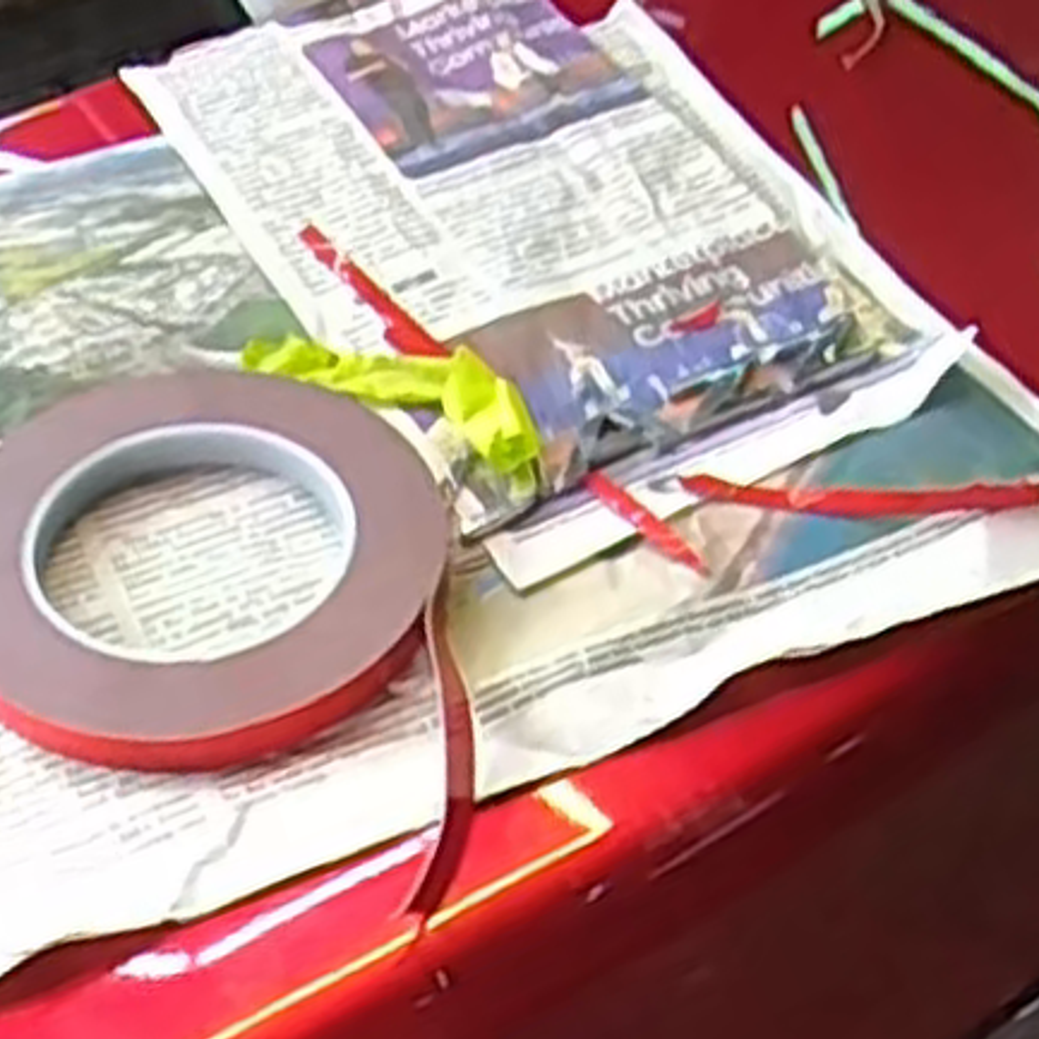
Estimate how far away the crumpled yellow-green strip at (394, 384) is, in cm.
43.7
